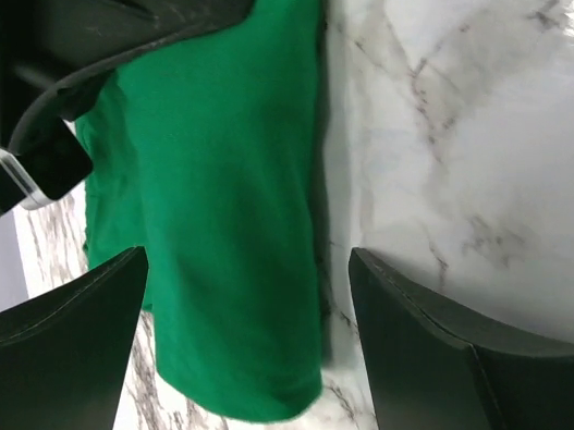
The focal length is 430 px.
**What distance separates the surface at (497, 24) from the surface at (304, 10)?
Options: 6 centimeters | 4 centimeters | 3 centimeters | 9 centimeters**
6 centimeters

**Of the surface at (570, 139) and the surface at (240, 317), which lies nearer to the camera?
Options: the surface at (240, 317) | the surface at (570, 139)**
the surface at (570, 139)

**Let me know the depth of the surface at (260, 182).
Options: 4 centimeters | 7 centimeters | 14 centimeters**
14 centimeters

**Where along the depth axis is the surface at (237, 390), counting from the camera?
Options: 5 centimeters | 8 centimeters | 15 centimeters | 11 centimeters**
15 centimeters

